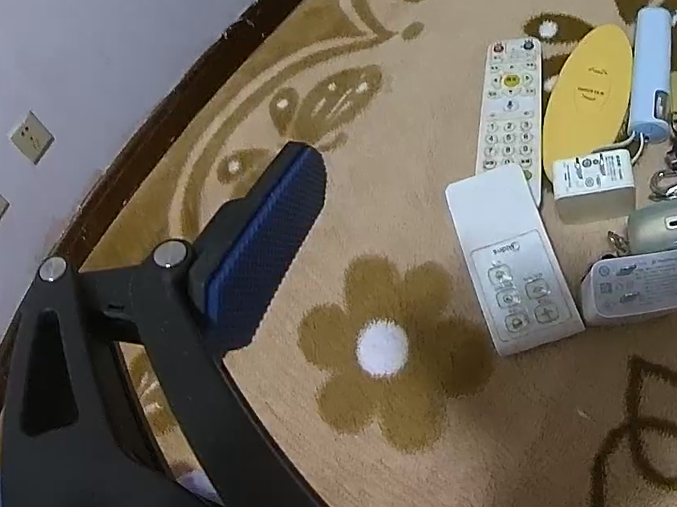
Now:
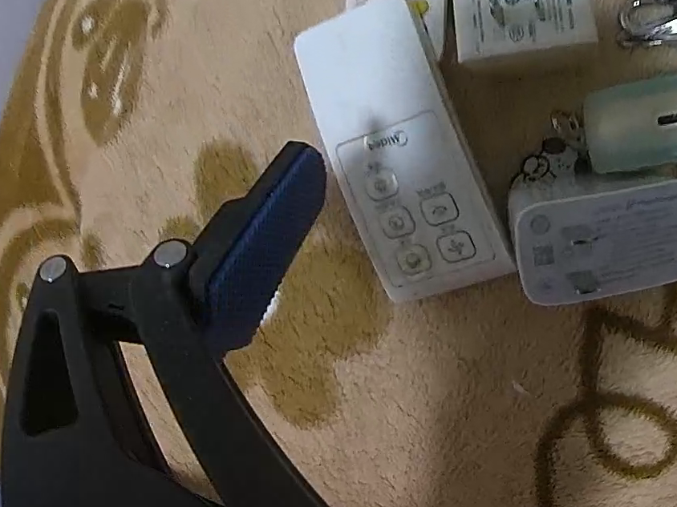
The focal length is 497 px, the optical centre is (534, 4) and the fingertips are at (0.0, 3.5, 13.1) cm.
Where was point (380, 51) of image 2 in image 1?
[502, 195]
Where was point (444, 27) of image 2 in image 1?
[541, 188]
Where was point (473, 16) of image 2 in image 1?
[564, 173]
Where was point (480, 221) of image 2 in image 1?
[563, 296]
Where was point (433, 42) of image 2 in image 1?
[535, 194]
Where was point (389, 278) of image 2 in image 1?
[499, 336]
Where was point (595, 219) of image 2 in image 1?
[635, 268]
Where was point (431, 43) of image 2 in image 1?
[534, 194]
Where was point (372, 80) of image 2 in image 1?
[496, 212]
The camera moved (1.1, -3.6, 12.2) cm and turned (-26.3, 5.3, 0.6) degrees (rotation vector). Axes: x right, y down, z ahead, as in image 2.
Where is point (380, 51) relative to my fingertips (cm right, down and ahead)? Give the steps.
Match in image 1: (502, 195)
Lens distortion: too large to triangulate
Depth: about 16.7 cm
Right of the camera: about -5.4 cm
Down from the camera: about 1.7 cm
Offset = (right, down, depth) - fingertips = (-5.4, 1.7, 16.7) - (0.0, 3.5, 13.1) = (-5.4, -1.8, 3.6) cm
Would the fingertips close on that exact spot? no
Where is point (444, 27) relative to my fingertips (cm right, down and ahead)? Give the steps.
Match in image 1: (541, 188)
Lens distortion: too large to triangulate
Depth: about 19.0 cm
Right of the camera = (x - centre x) * depth / focal length = (444 - 534) * 19.0 / 497 = -3.4 cm
Down from the camera = (y - centre y) * depth / focal length = (27 - 4) * 19.0 / 497 = 0.9 cm
Offset = (right, down, depth) - fingertips = (-3.4, 0.9, 19.0) - (0.0, 3.5, 13.1) = (-3.4, -2.6, 5.9) cm
Would the fingertips close on that exact spot? no
